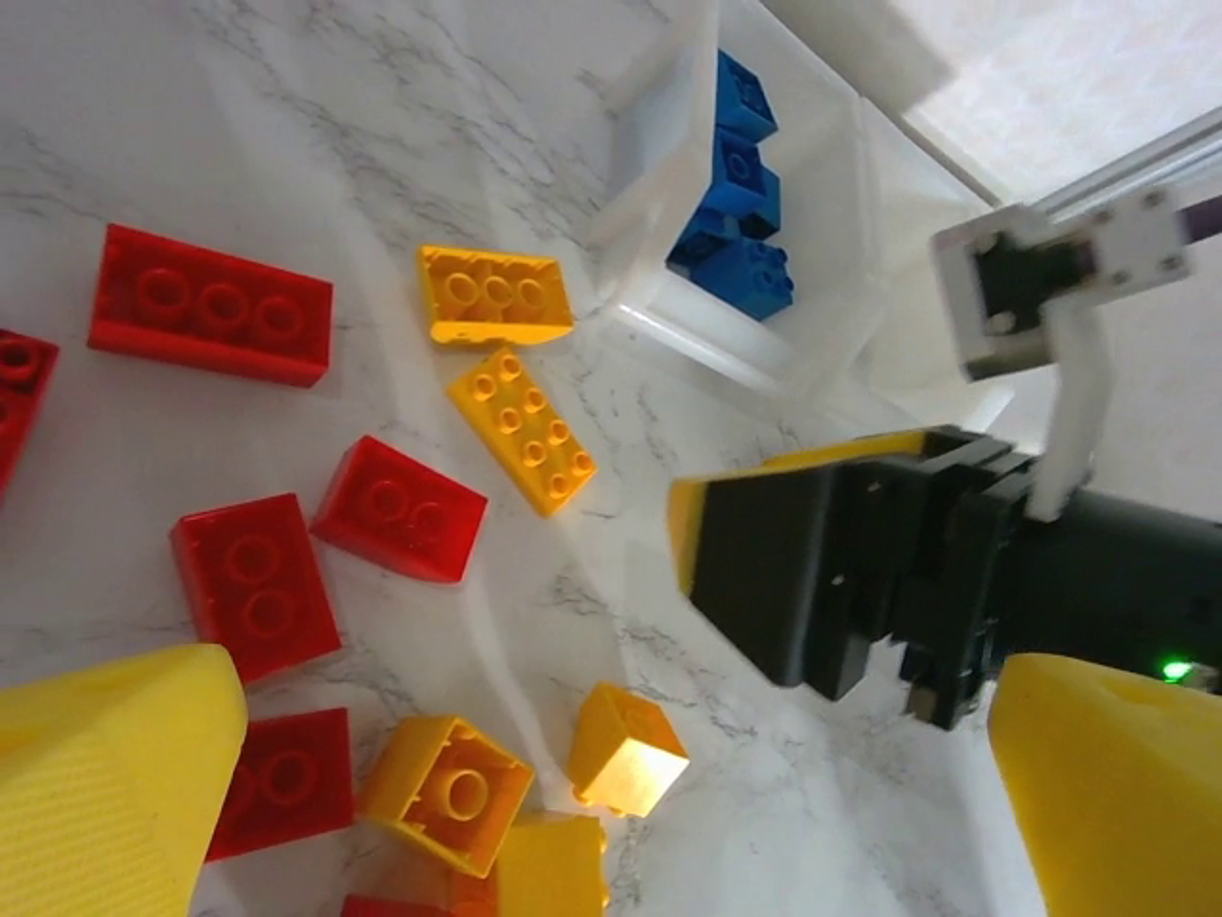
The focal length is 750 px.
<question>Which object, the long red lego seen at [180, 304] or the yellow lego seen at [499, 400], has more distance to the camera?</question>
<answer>Depth comparison of the long red lego seen at [180, 304] and the yellow lego seen at [499, 400]: the farther is the yellow lego.</answer>
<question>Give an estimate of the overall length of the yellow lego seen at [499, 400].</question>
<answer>End to end, the yellow lego seen at [499, 400] spans about 6.1 cm.</answer>
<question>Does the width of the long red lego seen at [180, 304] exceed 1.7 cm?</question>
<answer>yes</answer>
